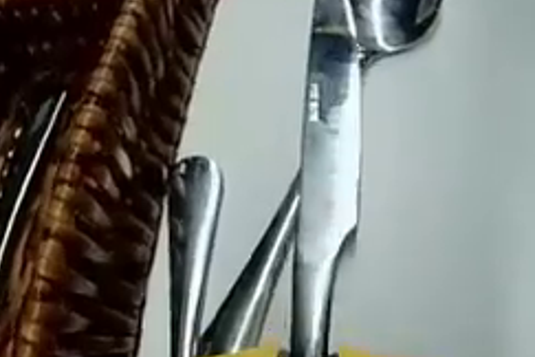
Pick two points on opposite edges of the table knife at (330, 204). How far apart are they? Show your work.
Physical size ≈ 1.8 cm
Endpoints: (300, 202), (357, 206)
Size in pixels = √((357 − 300)² + (206 − 202)²) = 57 px
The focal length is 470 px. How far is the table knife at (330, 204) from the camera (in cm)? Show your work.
Depth = focal length × physical size ÷ size in pixels = 470 × 1.8 ÷ 57 = 14.8 cm
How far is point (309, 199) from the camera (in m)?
0.141
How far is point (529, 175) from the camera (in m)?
0.149
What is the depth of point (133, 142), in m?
0.126
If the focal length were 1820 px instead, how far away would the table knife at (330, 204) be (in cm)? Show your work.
Depth = focal length × physical size ÷ size in pixels = 1820 × 1.8 ÷ 57 = 57.5 cm
